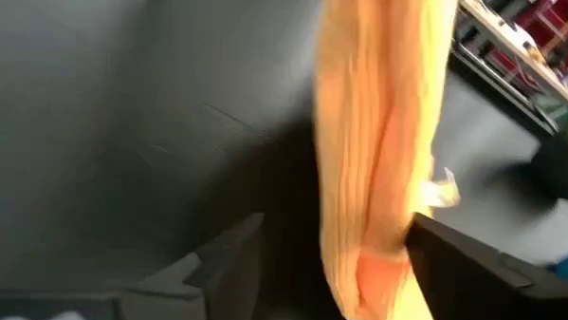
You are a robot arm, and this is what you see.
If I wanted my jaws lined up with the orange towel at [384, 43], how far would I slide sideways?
0.5 inches right.
